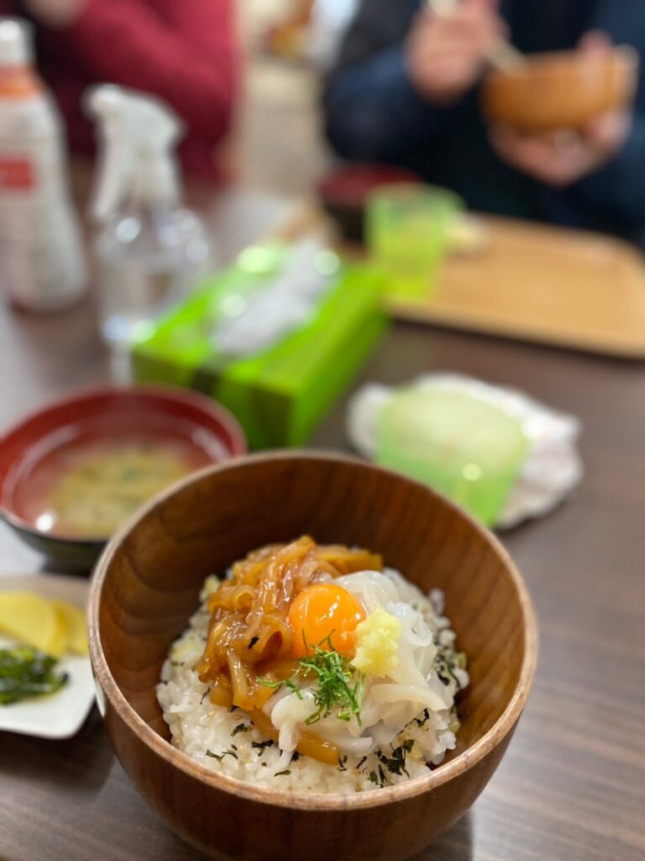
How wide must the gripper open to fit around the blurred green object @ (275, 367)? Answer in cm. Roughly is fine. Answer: I'd put it at 13cm.
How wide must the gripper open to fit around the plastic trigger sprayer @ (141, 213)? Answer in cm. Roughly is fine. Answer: I'd put it at 7cm.
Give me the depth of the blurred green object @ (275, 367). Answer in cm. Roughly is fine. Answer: The blurred green object @ (275, 367) sits about 72cm away.
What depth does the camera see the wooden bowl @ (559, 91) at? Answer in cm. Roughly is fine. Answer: The wooden bowl @ (559, 91) sits about 86cm away.
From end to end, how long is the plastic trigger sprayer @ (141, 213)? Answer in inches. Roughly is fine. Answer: 7in, roughly.
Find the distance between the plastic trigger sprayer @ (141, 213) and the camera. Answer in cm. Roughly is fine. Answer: About 82cm from the camera.
